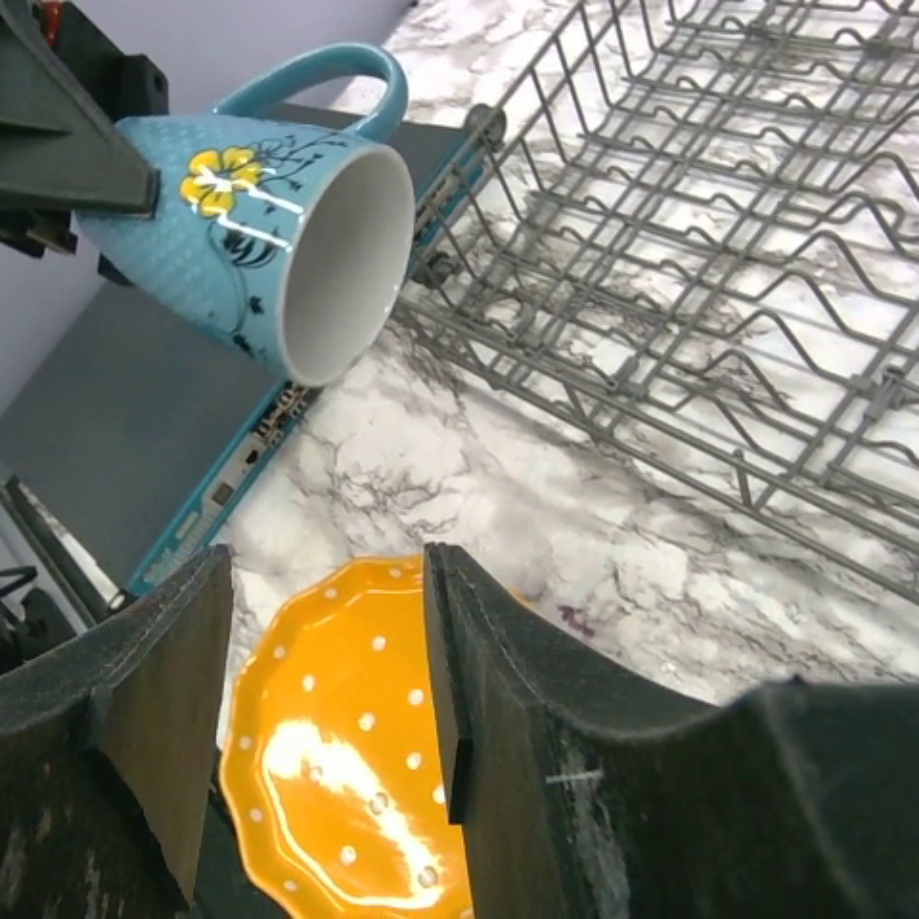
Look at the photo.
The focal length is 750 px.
Question: Let's figure out how wide the blue mug is.
(A) 6.9in (B) 3.7in
Answer: B

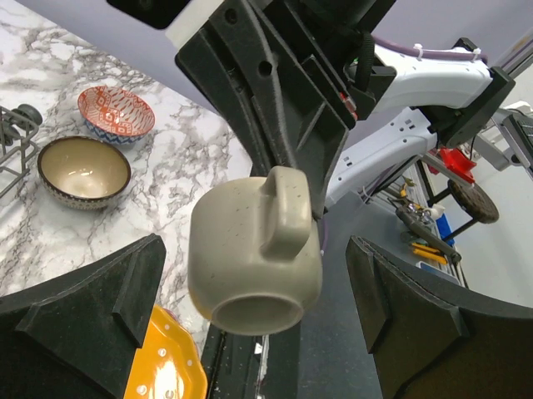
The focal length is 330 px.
Question: Let's figure out how wide the mug is.
(A) 4.4in (B) 2.3in
Answer: B

